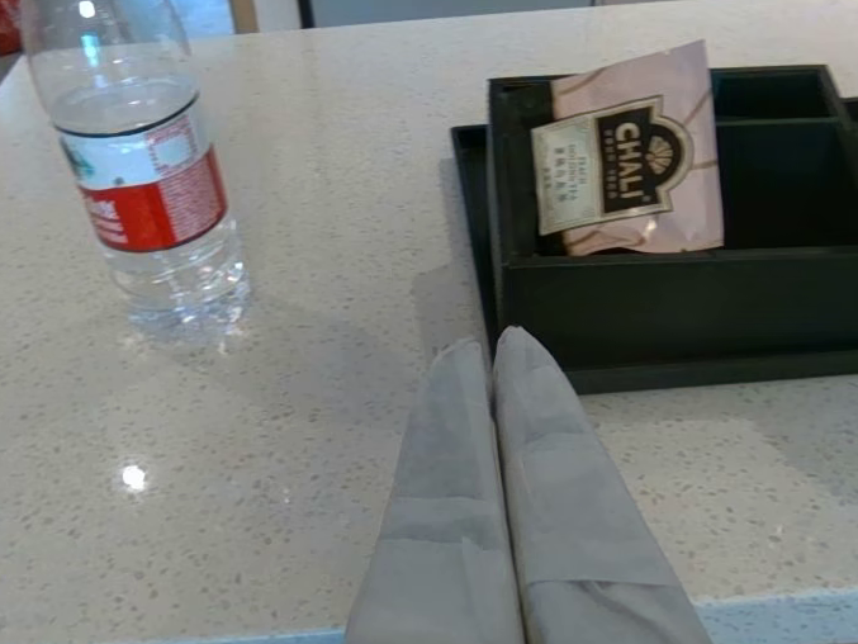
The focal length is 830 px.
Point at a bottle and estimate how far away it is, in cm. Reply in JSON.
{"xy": [104, 38], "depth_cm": 30.8}
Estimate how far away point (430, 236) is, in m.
0.47
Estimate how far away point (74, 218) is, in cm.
51.1
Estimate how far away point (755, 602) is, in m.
0.30
